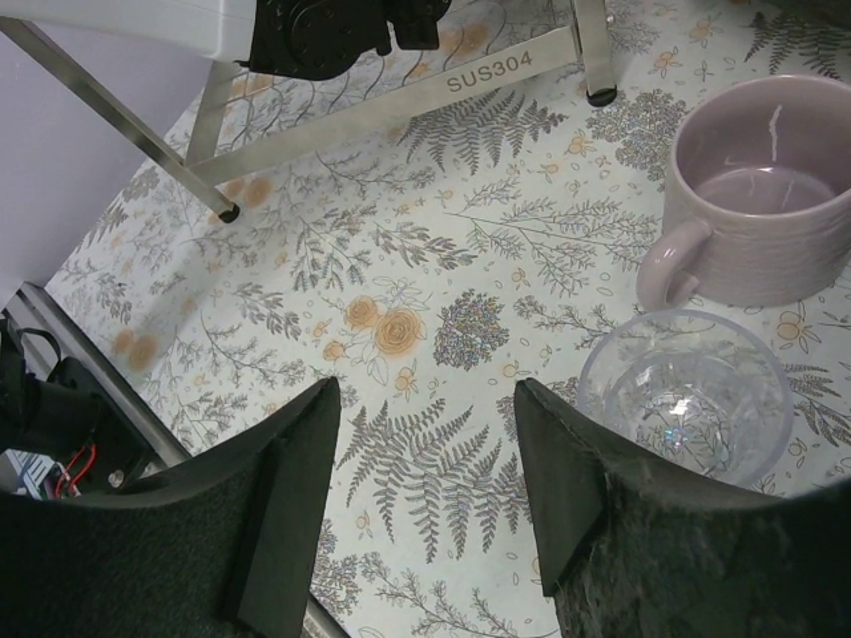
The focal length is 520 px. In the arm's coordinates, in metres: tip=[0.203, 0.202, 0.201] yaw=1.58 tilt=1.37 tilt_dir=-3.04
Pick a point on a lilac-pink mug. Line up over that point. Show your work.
Lilac-pink mug: at (758, 180)
Where the gripper would land: (566, 493)
Gap right in the image: about 0.145 m
Gap up in the image: about 0.178 m
Image right, in the arm's axes = (cos(yaw), sin(yaw)) = (cos(1.58), sin(1.58)) = (-0.009, 1.000)
Image up, in the arm's axes = (-sin(yaw), cos(yaw)) = (-1.000, -0.009)
Move = gap right * image right + gap up * image up = 0.145 * (-0.009, 1.000) + 0.178 * (-1.000, -0.009) = (-0.179, 0.143) m
New position = tip + move = (0.203, 0.202) + (-0.179, 0.143) = (0.024, 0.345) m
Length of the move = sqrt((-0.179)^2 + 0.143^2) = 0.229 m
Lined up before moving (within 0.02 m)? 0.229 >= 0.02, so no
